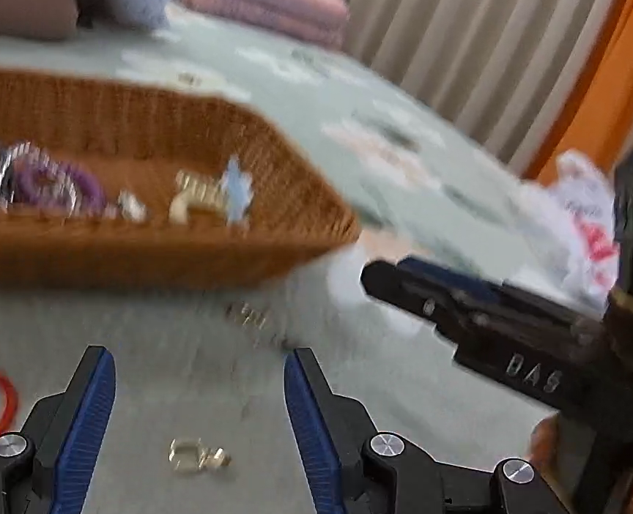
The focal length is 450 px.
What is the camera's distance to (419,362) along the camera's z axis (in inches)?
12.35

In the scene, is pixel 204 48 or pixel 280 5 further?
pixel 280 5

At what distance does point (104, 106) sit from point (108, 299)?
0.165 metres

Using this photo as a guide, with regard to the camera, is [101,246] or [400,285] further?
[400,285]

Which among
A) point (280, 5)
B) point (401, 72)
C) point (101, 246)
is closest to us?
point (101, 246)

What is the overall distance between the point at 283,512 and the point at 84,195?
0.200m

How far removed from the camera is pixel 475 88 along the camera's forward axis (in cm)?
171.0

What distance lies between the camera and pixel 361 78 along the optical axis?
49.73 inches

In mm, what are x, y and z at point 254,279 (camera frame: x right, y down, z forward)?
(-37, 14, 273)

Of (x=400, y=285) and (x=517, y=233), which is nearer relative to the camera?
(x=400, y=285)

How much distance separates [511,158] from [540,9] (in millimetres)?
621

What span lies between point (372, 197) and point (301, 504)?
37.5 centimetres

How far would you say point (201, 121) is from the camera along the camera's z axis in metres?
0.353

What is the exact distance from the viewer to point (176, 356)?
21.8 centimetres

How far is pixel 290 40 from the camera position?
1.346m

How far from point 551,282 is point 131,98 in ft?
1.974

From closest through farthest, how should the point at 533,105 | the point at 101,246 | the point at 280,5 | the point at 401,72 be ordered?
the point at 101,246 → the point at 280,5 → the point at 533,105 → the point at 401,72

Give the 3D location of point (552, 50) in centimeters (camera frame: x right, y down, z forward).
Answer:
(96.3, -75.7, 145.4)

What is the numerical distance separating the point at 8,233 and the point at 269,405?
151mm

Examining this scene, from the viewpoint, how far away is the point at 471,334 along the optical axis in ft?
0.508

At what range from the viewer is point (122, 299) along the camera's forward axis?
0.226 metres

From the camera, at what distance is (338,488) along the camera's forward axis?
0.075 m

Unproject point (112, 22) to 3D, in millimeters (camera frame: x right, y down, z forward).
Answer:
(-349, -432, 680)
